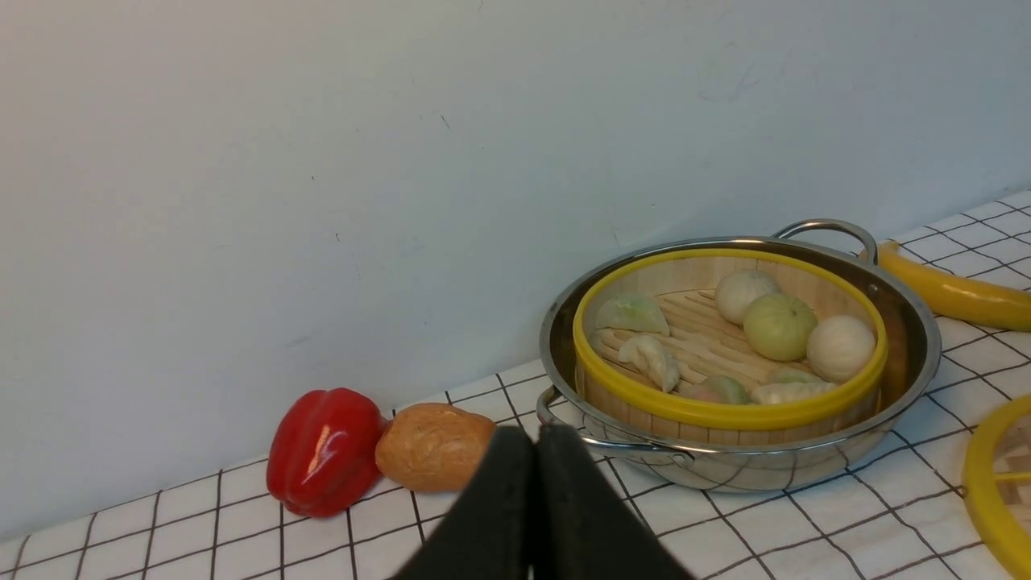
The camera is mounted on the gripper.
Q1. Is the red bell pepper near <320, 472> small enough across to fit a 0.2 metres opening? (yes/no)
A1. yes

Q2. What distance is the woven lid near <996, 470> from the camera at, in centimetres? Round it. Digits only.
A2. 46

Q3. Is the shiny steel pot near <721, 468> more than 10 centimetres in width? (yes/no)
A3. yes

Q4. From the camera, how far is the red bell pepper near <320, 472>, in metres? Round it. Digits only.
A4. 0.51

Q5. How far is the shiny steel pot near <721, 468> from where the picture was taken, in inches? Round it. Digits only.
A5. 18

